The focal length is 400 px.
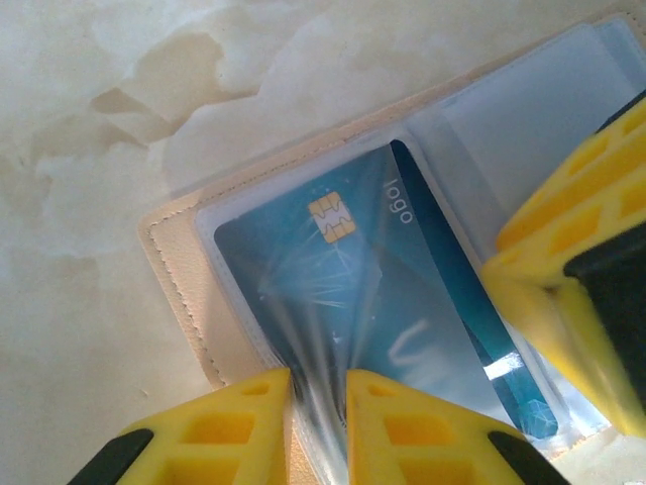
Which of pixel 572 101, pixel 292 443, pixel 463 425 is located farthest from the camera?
pixel 572 101

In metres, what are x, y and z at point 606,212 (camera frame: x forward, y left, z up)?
(0.063, -0.047, 0.005)

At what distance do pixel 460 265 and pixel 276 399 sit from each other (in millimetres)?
58

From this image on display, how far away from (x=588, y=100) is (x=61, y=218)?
0.157 meters

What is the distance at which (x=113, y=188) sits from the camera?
108 mm

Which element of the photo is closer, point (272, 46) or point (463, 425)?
point (463, 425)

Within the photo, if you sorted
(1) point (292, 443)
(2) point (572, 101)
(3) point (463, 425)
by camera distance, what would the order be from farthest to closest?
(2) point (572, 101) → (1) point (292, 443) → (3) point (463, 425)

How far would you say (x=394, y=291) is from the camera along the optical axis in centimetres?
10.0

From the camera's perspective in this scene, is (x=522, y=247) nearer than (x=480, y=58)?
Yes

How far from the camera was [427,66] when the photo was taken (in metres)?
0.120

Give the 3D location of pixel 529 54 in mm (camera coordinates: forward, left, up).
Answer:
(122, -66, 60)

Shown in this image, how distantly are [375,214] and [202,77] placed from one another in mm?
64

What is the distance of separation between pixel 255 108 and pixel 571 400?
0.115m

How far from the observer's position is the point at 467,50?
121 mm

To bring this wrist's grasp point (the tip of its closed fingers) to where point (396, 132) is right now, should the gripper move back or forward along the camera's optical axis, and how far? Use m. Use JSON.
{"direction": "forward", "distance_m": 0.019}

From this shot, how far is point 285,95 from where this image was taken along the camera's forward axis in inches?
4.53

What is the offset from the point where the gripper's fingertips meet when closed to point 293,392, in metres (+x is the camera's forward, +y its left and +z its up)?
(-0.001, 0.006, 0.000)

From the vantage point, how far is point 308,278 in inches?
3.93

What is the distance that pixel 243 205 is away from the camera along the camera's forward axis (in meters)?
0.105

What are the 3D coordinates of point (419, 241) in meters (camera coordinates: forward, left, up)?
(0.103, -0.027, 0.001)

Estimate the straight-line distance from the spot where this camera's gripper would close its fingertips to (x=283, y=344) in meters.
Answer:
0.014

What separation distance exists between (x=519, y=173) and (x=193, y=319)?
99mm

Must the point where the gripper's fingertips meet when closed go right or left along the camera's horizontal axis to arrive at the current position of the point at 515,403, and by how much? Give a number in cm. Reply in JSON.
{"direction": "right", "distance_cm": 4.9}

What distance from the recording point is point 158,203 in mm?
108

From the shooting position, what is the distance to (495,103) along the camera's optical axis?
0.117 meters

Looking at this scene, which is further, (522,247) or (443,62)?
(443,62)
